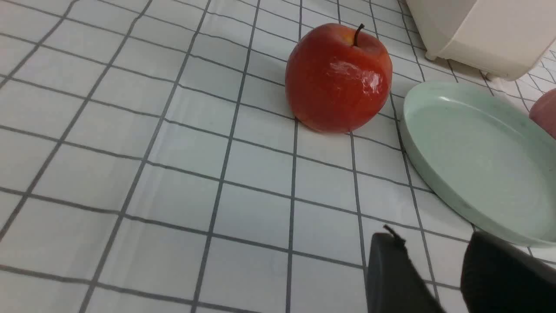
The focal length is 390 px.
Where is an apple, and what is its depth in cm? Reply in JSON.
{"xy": [339, 78], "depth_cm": 26.2}
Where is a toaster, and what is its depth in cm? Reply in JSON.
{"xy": [486, 31], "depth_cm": 40.4}
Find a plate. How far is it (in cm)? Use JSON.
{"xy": [477, 160], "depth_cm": 34.5}
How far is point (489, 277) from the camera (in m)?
0.100
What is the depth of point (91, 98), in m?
0.254
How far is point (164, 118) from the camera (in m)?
0.262
